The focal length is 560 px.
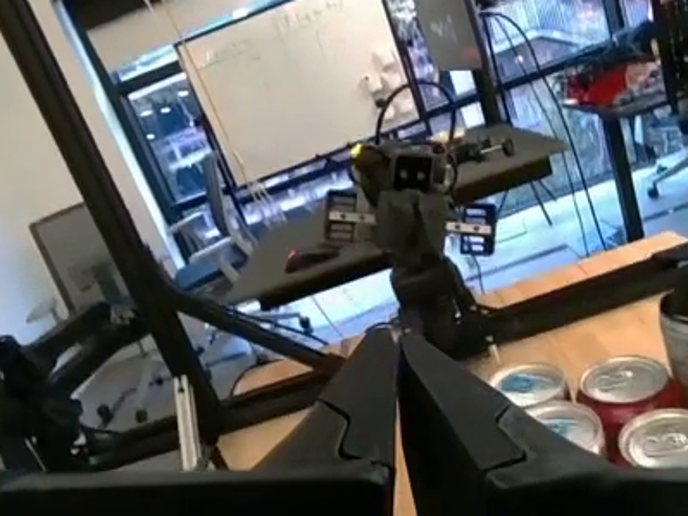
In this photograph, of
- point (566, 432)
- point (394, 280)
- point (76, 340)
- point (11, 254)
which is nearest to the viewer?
point (566, 432)

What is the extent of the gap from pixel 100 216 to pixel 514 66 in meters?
3.205

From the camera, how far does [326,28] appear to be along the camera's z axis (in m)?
3.285

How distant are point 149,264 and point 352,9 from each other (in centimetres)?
293.6

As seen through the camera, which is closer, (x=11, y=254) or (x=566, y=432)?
(x=566, y=432)

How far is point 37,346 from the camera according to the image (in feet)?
2.848

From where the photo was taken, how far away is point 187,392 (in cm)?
78.5

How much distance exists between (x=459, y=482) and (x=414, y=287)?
67.6 cm

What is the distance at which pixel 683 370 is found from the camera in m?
0.338

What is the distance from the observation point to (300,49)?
3301 millimetres

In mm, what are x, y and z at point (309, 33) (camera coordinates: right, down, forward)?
(-201, -1322, 3289)

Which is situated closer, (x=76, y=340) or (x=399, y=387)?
(x=399, y=387)

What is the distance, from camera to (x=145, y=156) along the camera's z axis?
3.674 metres

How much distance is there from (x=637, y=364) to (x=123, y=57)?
12.502 feet

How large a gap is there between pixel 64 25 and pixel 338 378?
4070 mm

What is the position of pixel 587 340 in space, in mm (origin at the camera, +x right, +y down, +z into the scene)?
(312, 106, 708)

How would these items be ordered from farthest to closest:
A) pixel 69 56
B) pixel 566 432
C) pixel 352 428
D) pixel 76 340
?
pixel 69 56 > pixel 76 340 > pixel 566 432 > pixel 352 428

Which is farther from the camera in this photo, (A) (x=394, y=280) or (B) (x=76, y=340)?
(B) (x=76, y=340)

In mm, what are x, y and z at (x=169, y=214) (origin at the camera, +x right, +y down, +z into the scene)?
(-1156, -287, 3736)

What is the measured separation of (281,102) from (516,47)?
4.807 ft

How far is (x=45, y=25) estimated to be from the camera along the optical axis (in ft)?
10.931

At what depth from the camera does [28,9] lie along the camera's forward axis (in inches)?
26.36

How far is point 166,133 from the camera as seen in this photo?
363.6cm
